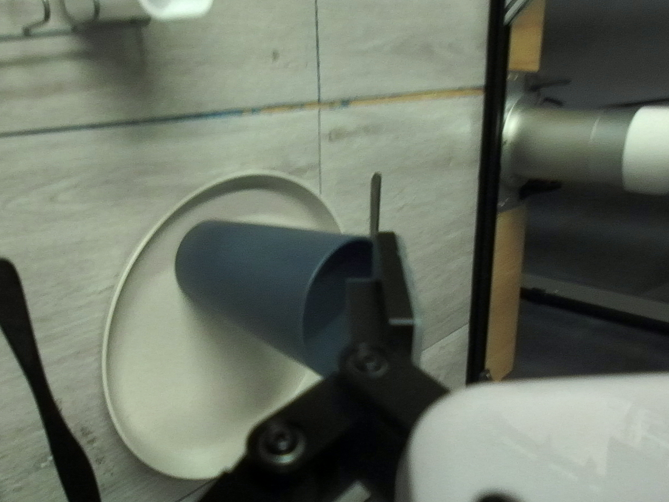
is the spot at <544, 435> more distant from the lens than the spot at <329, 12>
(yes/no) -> No
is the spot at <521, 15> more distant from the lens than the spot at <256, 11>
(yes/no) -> Yes
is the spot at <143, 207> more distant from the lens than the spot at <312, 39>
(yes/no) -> No
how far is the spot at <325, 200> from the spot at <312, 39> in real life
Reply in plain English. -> As the crow flies, the spot at <312, 39> to the spot at <325, 200> is 13.5 centimetres.
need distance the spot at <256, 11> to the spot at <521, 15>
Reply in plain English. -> The estimated distance from the spot at <521, 15> to the spot at <256, 11> is 43.1 centimetres.
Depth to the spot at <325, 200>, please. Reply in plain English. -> The range from the camera to the spot at <325, 200> is 49.8 centimetres.
